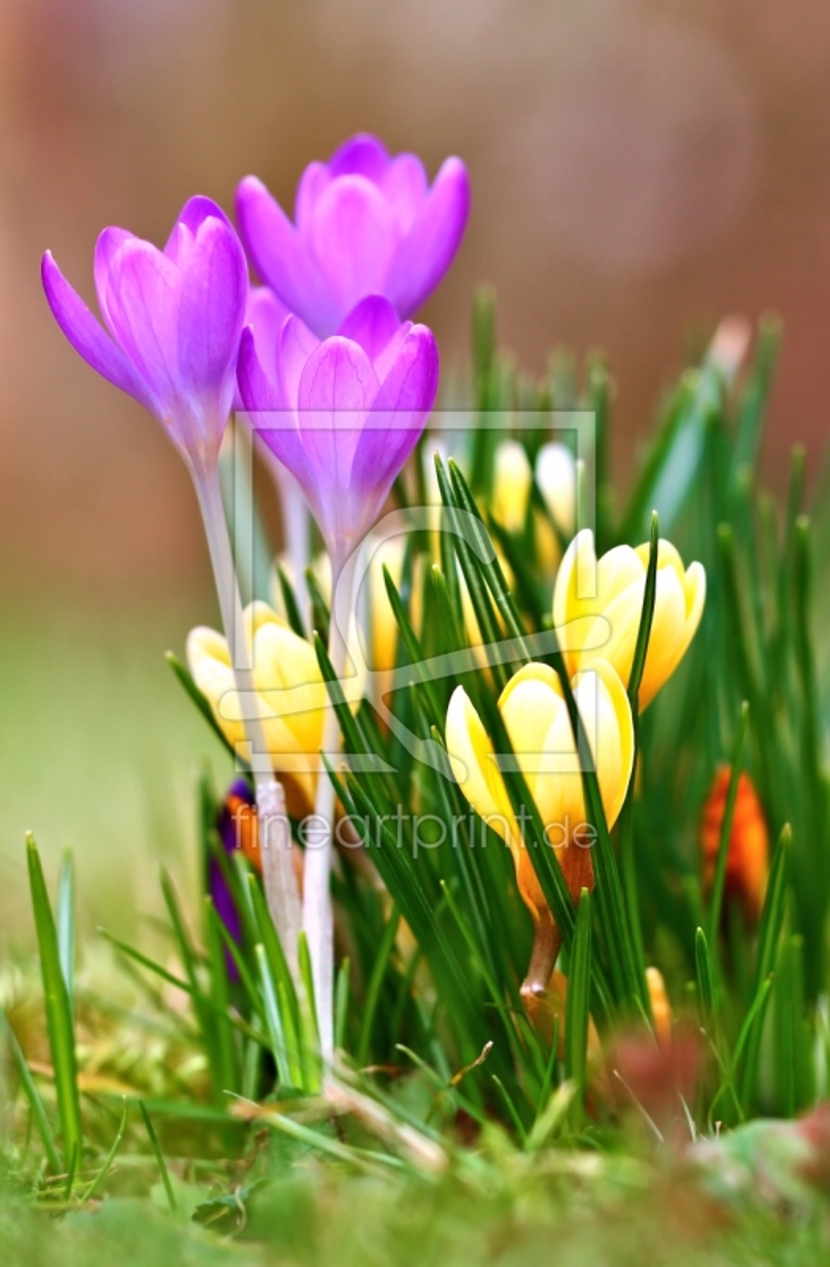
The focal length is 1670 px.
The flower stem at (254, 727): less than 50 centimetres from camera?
Yes
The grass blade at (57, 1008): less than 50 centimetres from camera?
Yes
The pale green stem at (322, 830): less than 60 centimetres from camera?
Yes
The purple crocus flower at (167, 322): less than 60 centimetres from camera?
Yes
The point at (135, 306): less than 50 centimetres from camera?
Yes
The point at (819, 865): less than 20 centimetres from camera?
No
